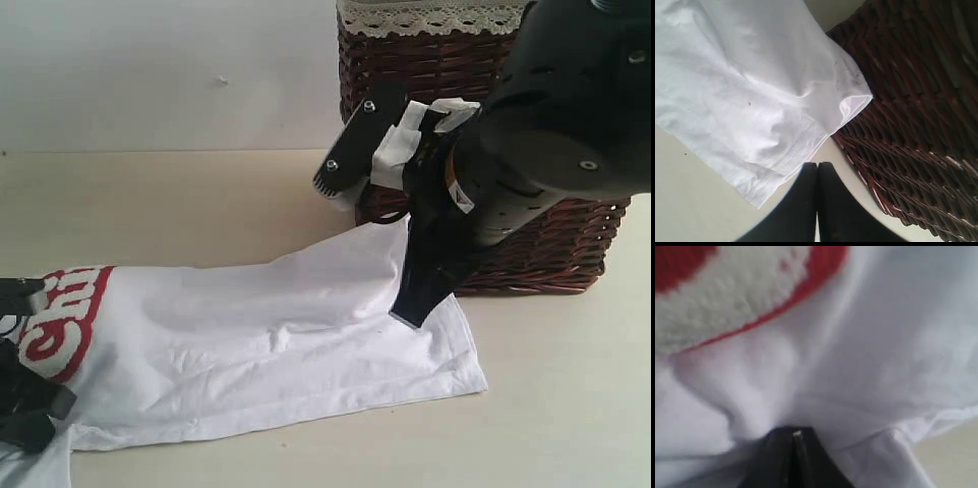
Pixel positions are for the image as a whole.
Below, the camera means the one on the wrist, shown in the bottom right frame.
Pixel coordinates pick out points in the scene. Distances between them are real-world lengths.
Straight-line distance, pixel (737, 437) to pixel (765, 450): 1 centimeter.
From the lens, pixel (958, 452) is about 15 centimeters away.
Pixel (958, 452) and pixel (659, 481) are 11 centimeters apart.
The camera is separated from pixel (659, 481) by 10 centimeters.
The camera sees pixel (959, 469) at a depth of 15 centimeters.
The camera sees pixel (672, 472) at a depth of 10 centimeters.
